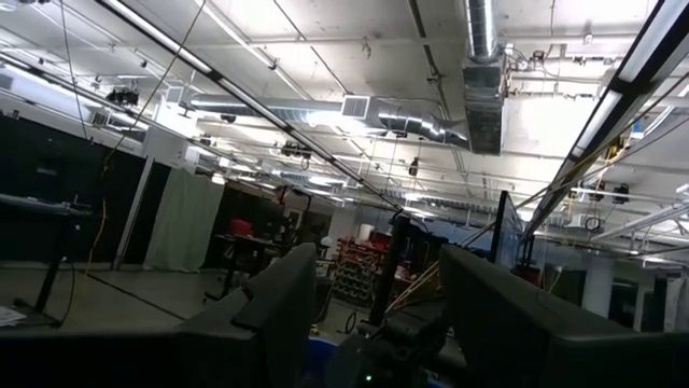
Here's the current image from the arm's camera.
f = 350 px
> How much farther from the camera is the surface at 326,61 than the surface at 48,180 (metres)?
Around 1.00 metres.
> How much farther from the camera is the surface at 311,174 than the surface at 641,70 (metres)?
Around 4.27 metres.
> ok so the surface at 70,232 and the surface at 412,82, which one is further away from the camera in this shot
The surface at 412,82.
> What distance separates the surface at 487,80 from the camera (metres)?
Around 2.69 metres.
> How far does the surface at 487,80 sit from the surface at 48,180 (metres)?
Around 3.46 metres.
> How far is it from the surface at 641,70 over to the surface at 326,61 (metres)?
Around 2.70 metres.
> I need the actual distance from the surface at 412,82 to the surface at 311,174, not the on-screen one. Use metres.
Around 2.74 metres.
